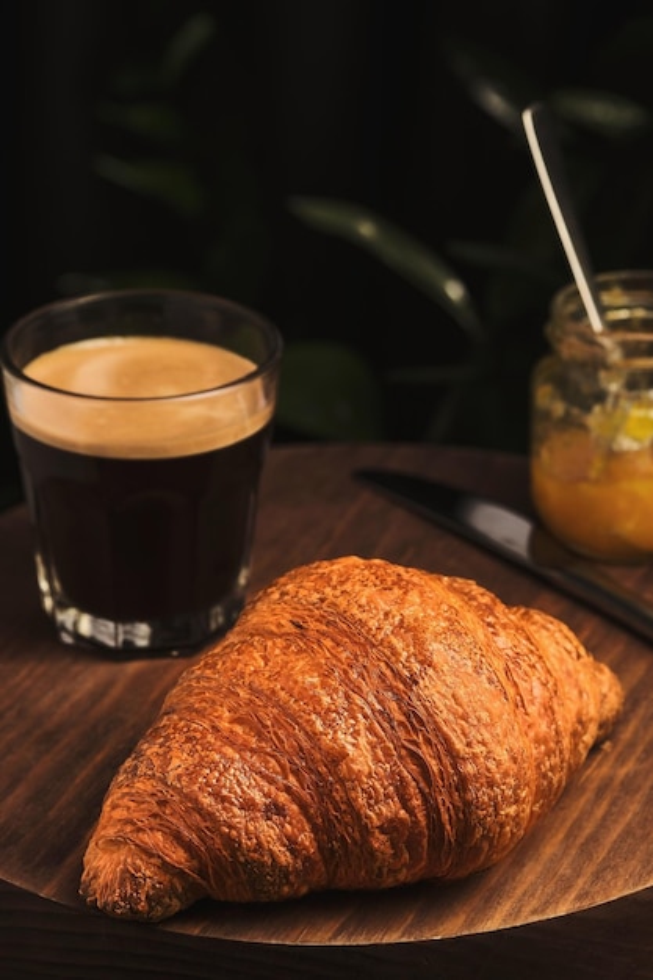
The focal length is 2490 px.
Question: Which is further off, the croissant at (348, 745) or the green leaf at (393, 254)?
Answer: the green leaf

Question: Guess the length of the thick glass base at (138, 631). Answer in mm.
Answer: around 55 mm

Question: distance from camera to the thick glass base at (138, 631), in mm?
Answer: around 765 mm

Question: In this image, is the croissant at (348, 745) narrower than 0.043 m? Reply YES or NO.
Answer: NO

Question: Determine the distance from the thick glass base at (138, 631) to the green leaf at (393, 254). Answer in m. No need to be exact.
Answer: around 0.31 m

